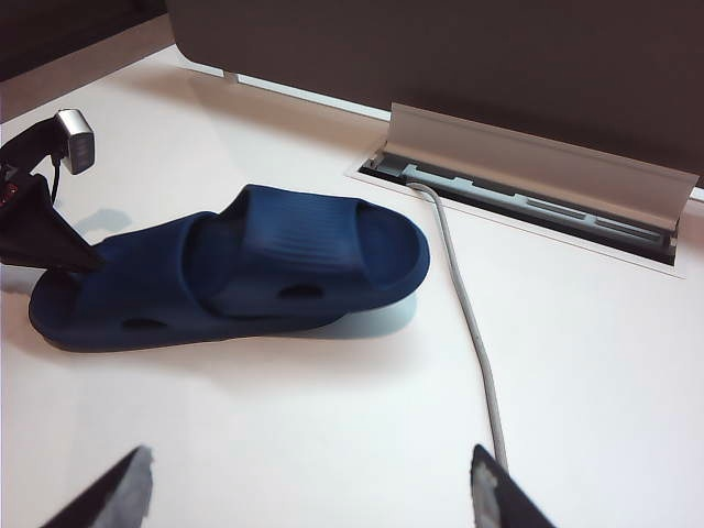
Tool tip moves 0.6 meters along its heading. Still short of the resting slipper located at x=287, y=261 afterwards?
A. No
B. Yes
A
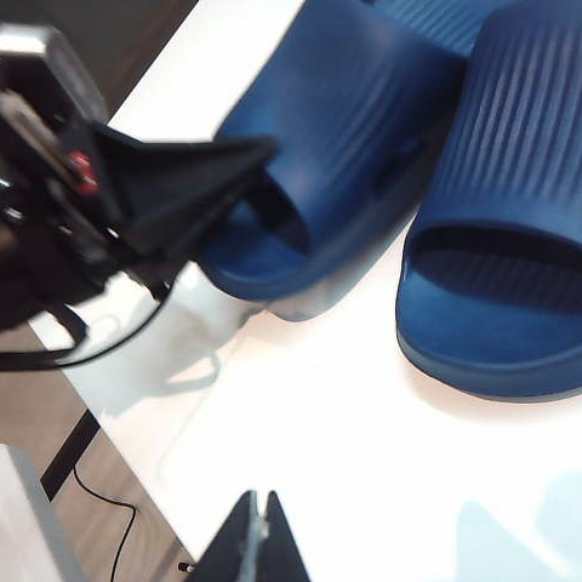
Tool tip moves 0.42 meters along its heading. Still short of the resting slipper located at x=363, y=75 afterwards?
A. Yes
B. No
B
